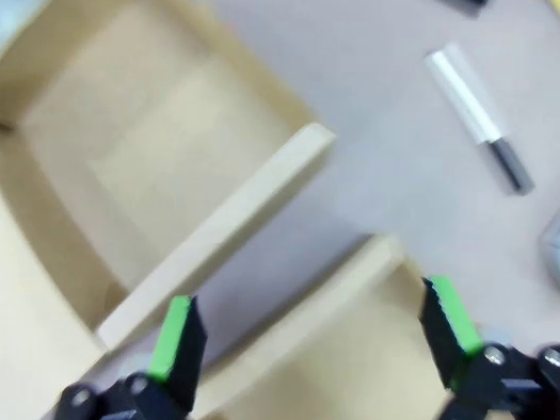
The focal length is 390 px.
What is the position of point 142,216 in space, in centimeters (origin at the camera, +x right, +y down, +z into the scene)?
(-11.2, 0.6, 30.1)

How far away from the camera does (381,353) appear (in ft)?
0.940

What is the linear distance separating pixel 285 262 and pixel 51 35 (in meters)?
0.279

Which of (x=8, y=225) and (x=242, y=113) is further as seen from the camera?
(x=242, y=113)

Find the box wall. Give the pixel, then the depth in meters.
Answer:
[214,244], 0.203 meters

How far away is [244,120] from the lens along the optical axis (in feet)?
0.984

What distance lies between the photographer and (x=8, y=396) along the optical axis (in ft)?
0.633

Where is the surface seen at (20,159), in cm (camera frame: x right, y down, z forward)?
(-23.0, -4.3, 28.7)

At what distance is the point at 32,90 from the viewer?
0.299m

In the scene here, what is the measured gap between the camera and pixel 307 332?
8.33 inches

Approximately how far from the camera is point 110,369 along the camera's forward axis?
0.294 m

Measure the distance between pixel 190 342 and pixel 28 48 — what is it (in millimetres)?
293

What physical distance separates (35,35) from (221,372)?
0.977ft

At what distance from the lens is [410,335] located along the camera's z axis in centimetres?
28.6

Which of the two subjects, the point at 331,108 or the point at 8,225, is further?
the point at 331,108

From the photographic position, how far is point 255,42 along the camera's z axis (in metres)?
0.308

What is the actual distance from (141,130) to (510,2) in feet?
1.215
